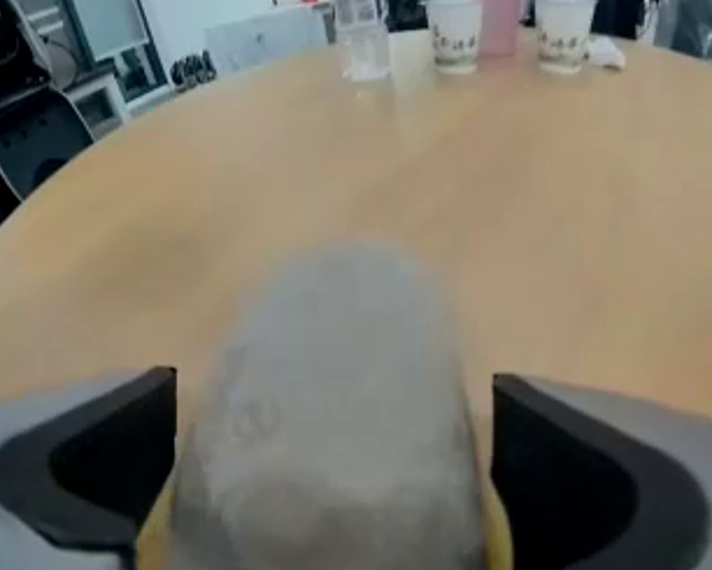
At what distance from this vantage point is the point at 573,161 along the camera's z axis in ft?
0.731

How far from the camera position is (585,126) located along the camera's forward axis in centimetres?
25.5

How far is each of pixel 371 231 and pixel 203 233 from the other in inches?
4.37

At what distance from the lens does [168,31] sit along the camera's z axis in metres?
3.155

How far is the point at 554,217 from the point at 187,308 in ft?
0.690

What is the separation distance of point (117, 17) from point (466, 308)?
16.029 feet

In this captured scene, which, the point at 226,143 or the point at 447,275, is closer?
the point at 447,275

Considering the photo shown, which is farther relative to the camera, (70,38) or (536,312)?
(70,38)

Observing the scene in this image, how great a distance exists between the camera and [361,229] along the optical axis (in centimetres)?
20.2

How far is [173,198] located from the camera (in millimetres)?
254

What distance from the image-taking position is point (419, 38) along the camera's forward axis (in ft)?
1.755

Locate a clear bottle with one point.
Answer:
(361, 3)

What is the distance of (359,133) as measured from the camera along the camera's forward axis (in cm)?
28.9

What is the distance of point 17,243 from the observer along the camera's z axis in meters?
0.240

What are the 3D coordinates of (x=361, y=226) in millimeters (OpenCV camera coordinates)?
(4, -33, 203)

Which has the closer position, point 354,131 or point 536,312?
point 536,312

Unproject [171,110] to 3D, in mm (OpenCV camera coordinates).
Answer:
(-278, -251, 437)

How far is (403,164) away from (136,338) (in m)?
0.206

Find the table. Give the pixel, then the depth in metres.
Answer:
(627, 229), 0.174 metres
